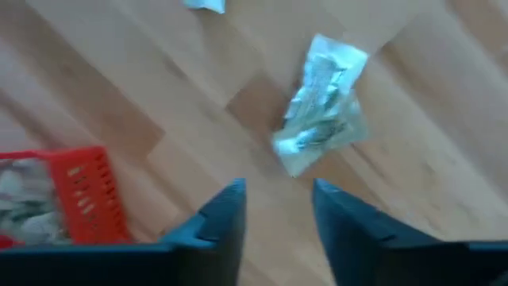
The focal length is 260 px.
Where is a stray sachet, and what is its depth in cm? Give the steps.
Position in the image: (325, 124)
Opposite edges: (307, 166), (356, 48)
Size in the image = sqrt((356 - 307)**2 + (166 - 48)**2) = 128 px
True size ~ 8.1 cm
Distance from the camera = focal length * true size / size in the image = 260 * 8.1 / 128 = 16.5 cm
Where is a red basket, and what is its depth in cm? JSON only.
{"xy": [80, 170], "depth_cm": 17.0}
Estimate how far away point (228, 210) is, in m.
0.075
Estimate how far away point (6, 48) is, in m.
0.190
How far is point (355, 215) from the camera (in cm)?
7.2
